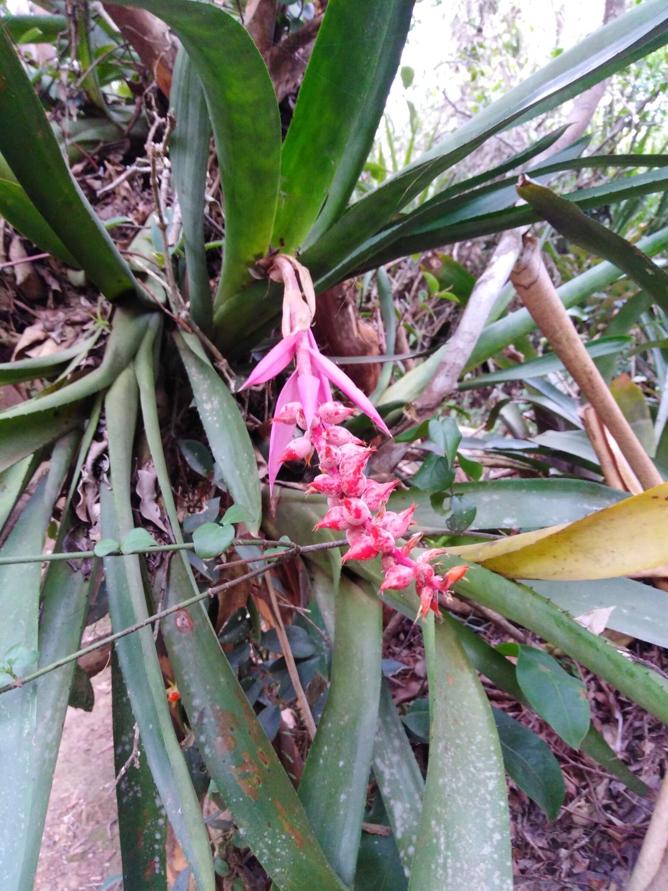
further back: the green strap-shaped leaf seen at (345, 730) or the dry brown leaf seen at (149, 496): The dry brown leaf
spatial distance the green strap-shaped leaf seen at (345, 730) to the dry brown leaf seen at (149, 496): 26.6 centimetres
